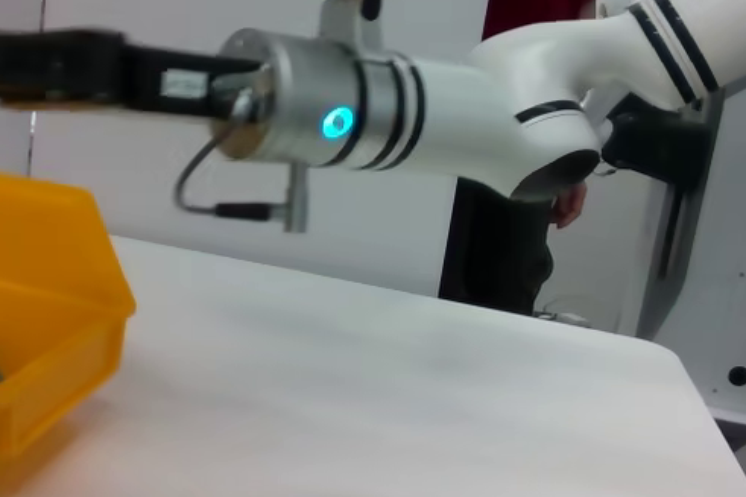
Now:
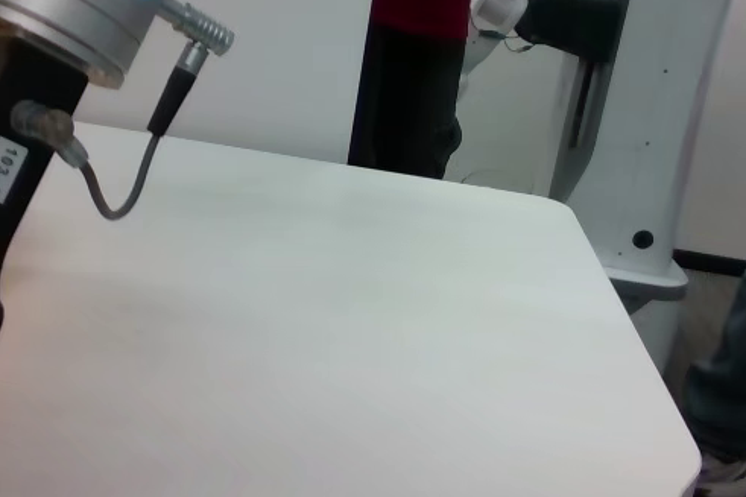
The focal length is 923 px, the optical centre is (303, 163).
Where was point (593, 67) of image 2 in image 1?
[682, 194]
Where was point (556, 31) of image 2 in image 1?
[642, 156]
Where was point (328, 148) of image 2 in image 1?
[419, 278]
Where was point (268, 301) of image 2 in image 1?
[365, 449]
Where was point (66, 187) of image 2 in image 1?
[160, 317]
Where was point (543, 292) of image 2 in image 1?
[653, 449]
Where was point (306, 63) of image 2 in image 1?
[396, 194]
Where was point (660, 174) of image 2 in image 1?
out of view
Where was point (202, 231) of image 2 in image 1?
[295, 368]
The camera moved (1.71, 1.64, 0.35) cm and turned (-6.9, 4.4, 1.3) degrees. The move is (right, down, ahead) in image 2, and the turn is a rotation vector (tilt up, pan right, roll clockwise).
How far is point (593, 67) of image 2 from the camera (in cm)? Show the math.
Match in image 1: (682, 194)
Lens distortion: small
Corrected for the turn = (682, 194) rotated by (6.9, -4.4, -1.3) degrees = (602, 76)
Disparity in x = 602 - 593 = 9 px, too small to triangulate
Depth ≈ 201.4 cm
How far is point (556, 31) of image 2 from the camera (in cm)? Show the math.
Match in image 1: (642, 156)
Lens distortion: small
Corrected for the turn = (642, 156) rotated by (6.9, -4.4, -1.3) degrees = (565, 39)
Disparity in x = 565 - 556 = 9 px, too small to triangulate
Depth ≈ 197.5 cm
